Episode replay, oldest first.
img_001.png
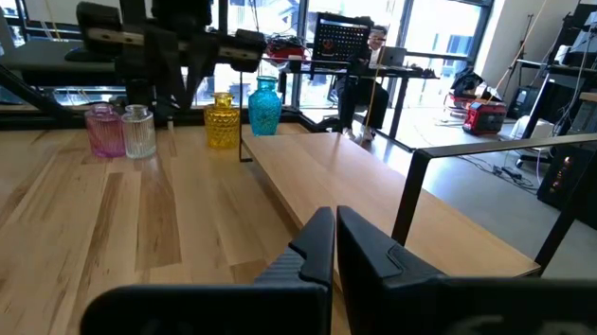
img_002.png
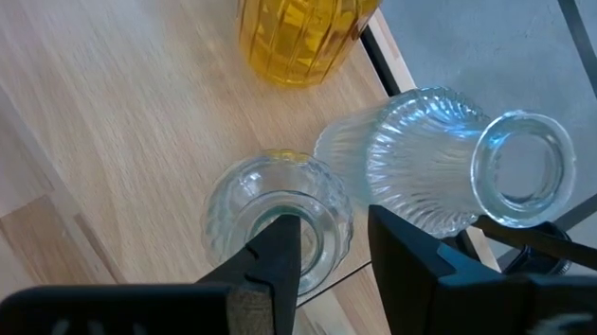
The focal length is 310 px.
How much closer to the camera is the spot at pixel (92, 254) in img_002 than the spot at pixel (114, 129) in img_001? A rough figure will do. 0.3 metres
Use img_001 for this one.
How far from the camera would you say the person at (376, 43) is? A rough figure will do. 2.7 metres
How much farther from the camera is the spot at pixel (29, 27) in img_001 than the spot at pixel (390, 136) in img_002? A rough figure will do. 3.2 metres
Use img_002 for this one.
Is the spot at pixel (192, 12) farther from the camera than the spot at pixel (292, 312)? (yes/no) yes
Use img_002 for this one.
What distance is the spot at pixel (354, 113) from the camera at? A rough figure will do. 0.2 metres
